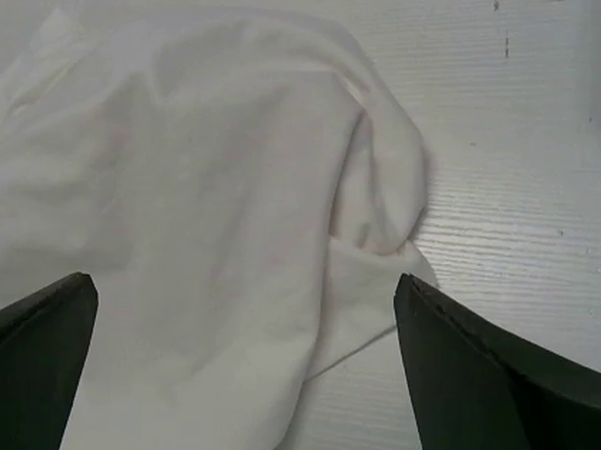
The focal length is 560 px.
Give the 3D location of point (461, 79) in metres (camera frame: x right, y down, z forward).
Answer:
(0.096, -0.087, 0.340)

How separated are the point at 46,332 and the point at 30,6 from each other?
0.440 m

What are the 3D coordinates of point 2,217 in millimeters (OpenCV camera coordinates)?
(-179, -4, 325)

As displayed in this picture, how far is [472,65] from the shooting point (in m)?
0.340

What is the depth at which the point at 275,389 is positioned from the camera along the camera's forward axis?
318mm

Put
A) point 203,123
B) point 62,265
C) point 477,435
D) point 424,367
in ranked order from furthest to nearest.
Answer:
point 62,265 > point 203,123 > point 424,367 > point 477,435

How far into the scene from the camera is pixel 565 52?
0.326 m

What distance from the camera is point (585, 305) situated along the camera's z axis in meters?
0.294

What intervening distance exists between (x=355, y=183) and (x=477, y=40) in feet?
0.394

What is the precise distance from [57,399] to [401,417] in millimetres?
223

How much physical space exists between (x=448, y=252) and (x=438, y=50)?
12.5cm

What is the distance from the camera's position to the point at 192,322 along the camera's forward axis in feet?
1.118

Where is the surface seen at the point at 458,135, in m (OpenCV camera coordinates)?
(0.092, -0.053, 0.333)

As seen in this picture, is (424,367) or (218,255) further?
(218,255)

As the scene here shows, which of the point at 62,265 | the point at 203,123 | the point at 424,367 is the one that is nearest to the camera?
the point at 424,367

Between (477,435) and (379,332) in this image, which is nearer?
(477,435)

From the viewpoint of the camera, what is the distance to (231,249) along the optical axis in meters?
0.322

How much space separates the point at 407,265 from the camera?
310 millimetres

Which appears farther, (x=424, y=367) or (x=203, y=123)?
(x=203, y=123)

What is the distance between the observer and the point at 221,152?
31.3 centimetres

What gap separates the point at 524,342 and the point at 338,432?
233 millimetres

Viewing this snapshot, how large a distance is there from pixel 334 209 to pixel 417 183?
0.176 feet

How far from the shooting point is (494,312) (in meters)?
0.305
